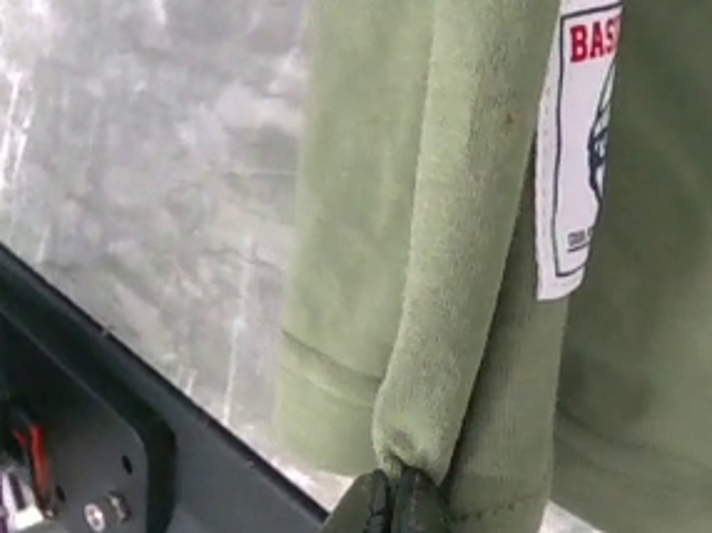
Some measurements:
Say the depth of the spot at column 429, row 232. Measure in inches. 5.5 in
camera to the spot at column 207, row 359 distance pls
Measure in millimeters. 272 mm
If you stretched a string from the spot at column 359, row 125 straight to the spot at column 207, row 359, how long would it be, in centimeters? 11.2 cm
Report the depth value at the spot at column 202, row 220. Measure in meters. 0.257 m
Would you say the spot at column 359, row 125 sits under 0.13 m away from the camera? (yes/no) No
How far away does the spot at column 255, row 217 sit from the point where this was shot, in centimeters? 24.0 cm
